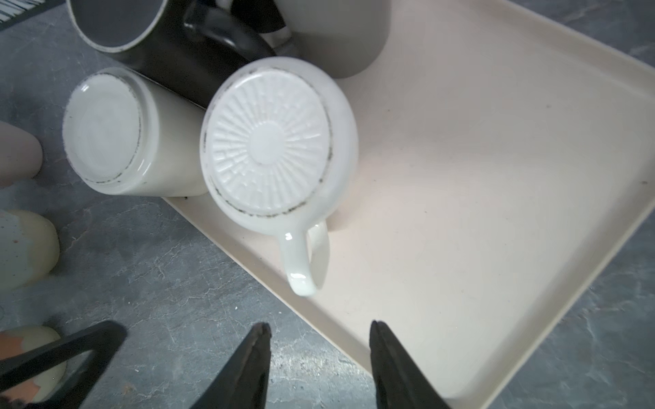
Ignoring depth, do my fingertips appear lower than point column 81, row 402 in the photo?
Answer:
no
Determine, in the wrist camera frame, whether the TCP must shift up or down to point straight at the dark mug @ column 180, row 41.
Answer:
up
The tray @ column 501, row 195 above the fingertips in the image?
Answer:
yes
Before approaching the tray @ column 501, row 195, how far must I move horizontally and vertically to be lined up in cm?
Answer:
right by 13.8, up by 1.6
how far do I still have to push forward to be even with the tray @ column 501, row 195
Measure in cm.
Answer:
9.1
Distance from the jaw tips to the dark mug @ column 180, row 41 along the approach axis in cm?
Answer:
10.3
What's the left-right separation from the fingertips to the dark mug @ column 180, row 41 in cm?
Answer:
left by 8.2
